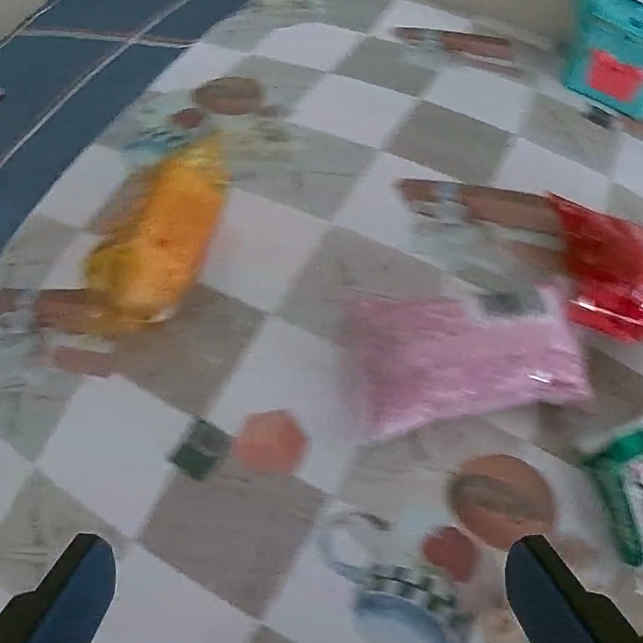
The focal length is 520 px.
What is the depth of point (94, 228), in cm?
27.0
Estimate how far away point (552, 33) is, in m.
0.303
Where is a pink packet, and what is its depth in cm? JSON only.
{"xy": [465, 364], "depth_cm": 19.0}
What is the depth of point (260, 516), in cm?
21.2
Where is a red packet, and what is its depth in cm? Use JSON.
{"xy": [628, 276], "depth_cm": 19.1}
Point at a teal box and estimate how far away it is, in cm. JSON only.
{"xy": [624, 54], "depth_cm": 23.0}
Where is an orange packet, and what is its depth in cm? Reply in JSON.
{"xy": [163, 247], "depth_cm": 20.8}
